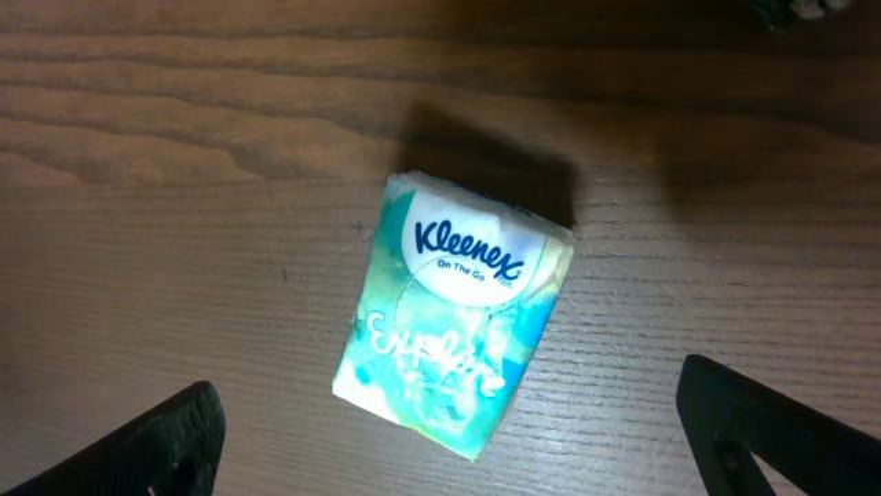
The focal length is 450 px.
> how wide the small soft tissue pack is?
1.9 inches.
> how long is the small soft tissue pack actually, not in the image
2.7 inches.
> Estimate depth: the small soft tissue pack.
4.4 inches.
